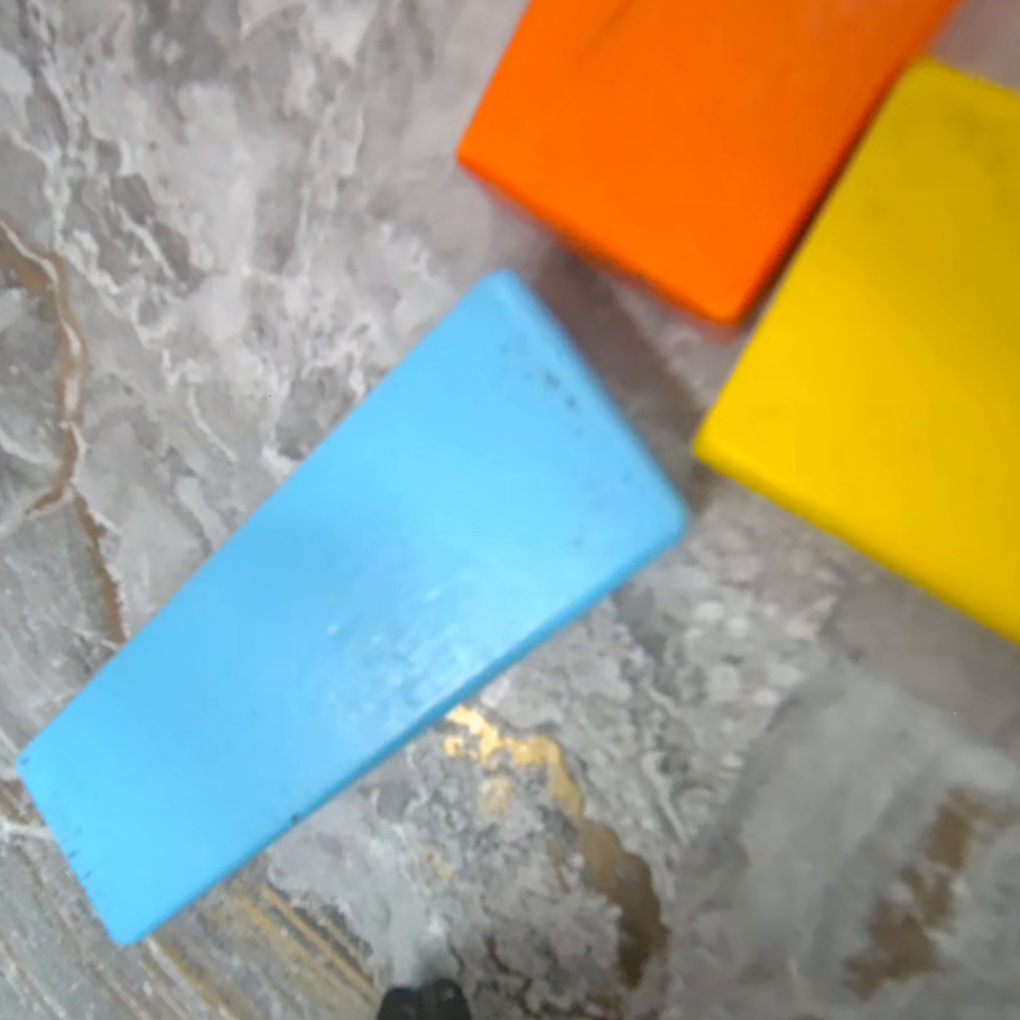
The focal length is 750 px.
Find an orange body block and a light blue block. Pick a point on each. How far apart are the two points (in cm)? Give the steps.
Orange body block: pixel (698, 65), depth ≈ 6.0 cm
Light blue block: pixel (482, 500), depth ≈ 7.1 cm
Gap across the image ≈ 3.5 cm
Depth gap = 7.1 − 6.0 = 1.1 cm
Straight-line distance = √(gap across the image² + depth gap²) = √(3.5² + 1.1²) = 3.7 cm
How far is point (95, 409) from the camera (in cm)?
10.4
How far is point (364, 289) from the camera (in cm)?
8.7
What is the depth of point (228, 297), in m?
0.094
